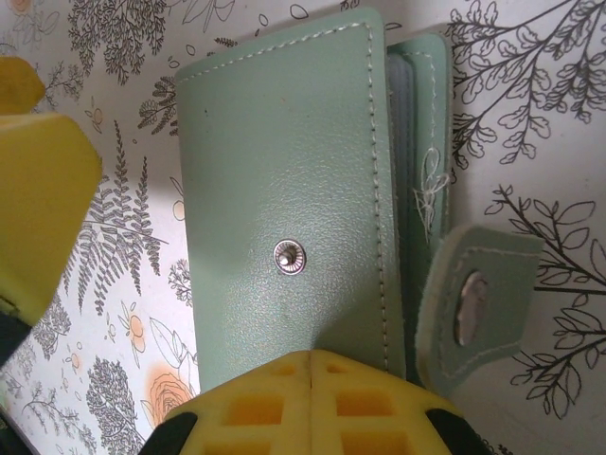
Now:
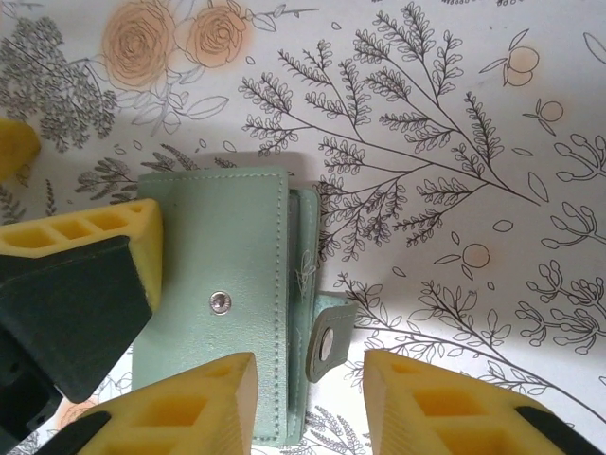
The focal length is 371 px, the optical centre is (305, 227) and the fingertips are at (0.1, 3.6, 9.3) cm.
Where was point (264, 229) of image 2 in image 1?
[348, 129]
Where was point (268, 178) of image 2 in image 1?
[346, 34]
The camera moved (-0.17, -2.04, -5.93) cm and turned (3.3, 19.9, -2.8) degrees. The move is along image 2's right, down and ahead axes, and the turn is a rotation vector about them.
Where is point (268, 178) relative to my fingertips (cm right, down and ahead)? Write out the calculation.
Match in image 1: (346, 34)
Lens distortion: small
Without the rotation = (346, 34) rotated by (-3.3, -19.9, 2.8) degrees = (225, 56)
Parallax in y = 56 - 178 = -122 px
Pixels from centre = 56 - 227 = -171 px
Depth = (focal length * move down - pixels from centre * move ahead) / parallax = (371 * (-2.04) - (-171) * (-5.93)) / (-122) = (-756.84 - 1014.03) / (-122) = -1770.87 / (-122) = 14.5 cm
Right of the camera = (x - centre x) * depth / focal length = (268 - 305) * 14.5 / 371 = -1.4 cm
Down from the camera = (y - centre y) * depth / focal length = (178 - 227) * 14.5 / 371 = -1.9 cm
Offset = (right, down, depth) - fingertips = (-1.4, -1.9, 14.5) - (0.1, 3.6, 9.3) = (-1.5, -5.5, 5.2) cm
If I closed now, would that point be between the fingertips? no
